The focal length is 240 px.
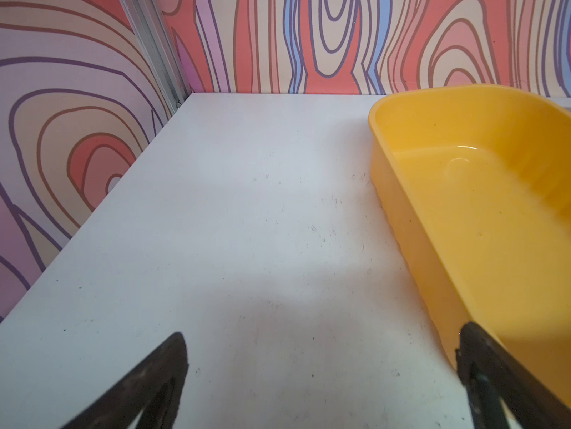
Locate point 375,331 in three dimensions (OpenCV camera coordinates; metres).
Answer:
(0.062, 0.074, 0.160)

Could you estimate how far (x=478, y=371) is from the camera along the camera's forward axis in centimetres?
7.7

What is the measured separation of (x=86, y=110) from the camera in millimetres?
312

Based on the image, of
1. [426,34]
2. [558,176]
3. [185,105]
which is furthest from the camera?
[185,105]

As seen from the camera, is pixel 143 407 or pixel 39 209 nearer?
pixel 143 407

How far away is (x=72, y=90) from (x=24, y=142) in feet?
0.259

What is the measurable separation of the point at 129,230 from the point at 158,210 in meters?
0.031

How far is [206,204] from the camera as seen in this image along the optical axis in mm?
255

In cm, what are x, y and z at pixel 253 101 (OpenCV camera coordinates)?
(-4.9, -16.6, 38.1)

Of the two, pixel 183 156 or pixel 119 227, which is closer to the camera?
pixel 119 227

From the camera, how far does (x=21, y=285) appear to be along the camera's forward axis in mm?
264

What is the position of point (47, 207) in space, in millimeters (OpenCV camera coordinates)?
(-256, -7, 280)

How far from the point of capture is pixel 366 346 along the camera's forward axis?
15.6 cm

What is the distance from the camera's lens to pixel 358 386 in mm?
144

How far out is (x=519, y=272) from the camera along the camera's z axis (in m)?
0.167

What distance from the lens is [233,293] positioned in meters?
0.191

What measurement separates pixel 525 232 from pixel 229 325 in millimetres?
246

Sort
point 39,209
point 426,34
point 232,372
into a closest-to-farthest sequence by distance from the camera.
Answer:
point 232,372 → point 39,209 → point 426,34

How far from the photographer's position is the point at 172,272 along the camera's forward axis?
210mm

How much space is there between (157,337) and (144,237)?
0.093 metres

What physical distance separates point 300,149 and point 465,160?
0.598 ft

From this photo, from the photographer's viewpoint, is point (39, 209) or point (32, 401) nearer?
point (32, 401)

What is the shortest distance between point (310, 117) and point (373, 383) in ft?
0.967
